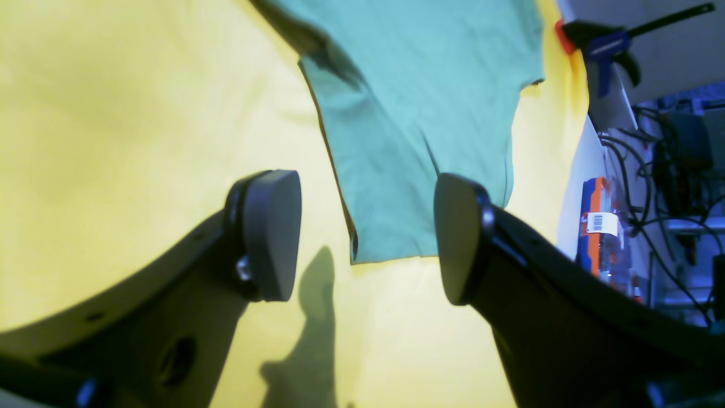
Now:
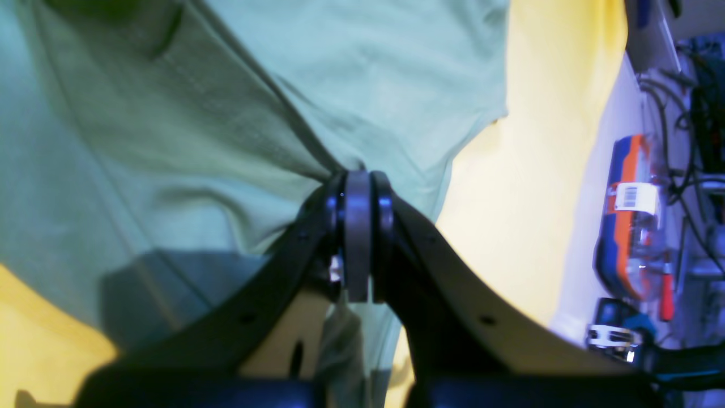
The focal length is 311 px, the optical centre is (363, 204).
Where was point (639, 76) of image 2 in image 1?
[600, 134]
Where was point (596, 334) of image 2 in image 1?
hidden
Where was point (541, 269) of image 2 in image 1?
hidden
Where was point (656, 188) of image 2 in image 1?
[617, 217]
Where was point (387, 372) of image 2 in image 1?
hidden
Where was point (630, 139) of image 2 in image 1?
[595, 180]
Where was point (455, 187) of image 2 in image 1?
hidden
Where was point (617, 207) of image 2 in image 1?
[588, 231]
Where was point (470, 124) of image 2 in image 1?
[485, 157]
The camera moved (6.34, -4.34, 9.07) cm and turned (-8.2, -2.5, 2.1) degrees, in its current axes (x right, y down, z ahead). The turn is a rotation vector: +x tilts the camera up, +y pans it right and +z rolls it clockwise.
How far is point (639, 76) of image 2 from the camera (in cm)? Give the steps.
In image 1: (600, 134)
Lens distortion: small
With the camera's turn undone = (600, 134) rotated by (8.2, 2.5, -2.1) degrees = (630, 72)
Disparity in x = 630 - 639 = -9 px, too small to triangulate
Depth ≈ 48.4 cm
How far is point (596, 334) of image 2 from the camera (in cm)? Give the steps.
In image 1: hidden, so can't triangulate
Depth ≈ 33.6 cm
